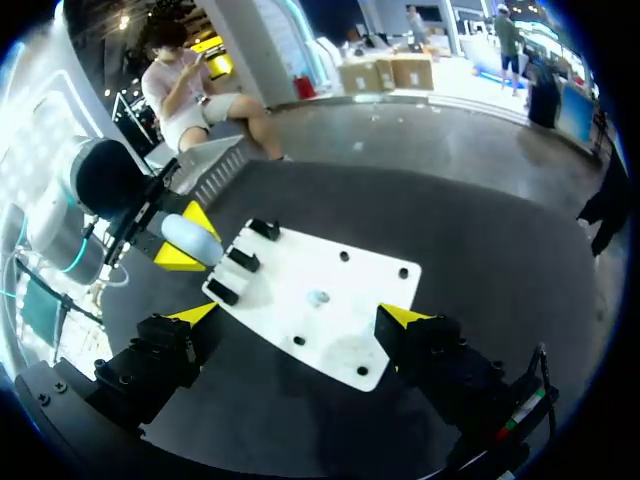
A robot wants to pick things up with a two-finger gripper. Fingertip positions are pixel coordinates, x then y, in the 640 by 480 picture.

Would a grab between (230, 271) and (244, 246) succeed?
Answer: Yes

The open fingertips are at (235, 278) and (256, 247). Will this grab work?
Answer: Yes

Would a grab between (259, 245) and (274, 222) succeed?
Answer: Yes

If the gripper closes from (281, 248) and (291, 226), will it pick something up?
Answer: No

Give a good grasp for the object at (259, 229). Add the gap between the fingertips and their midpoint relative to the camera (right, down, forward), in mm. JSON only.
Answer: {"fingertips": [[248, 234], [289, 229]], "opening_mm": 78, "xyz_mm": [-65, -2, 346]}

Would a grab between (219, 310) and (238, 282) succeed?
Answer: Yes

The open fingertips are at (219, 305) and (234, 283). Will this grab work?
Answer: Yes

